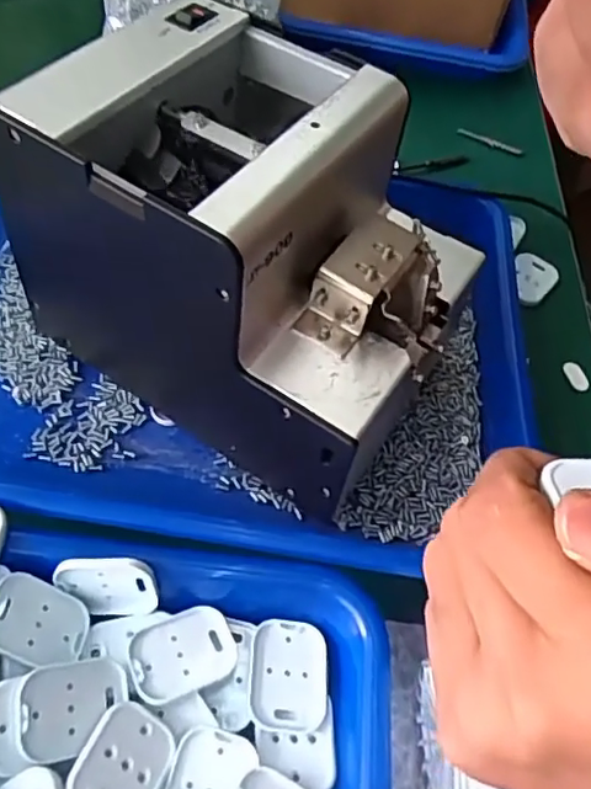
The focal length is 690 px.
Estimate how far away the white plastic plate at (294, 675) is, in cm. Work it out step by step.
Edges: (288, 620), (288, 730)
Actual size ≈ 4.3 cm
Apparent size = 730 − 620 = 110 px
Depth = focal length × actual size / apparent size = 690 × 4.3 / 110 = 27.0 cm
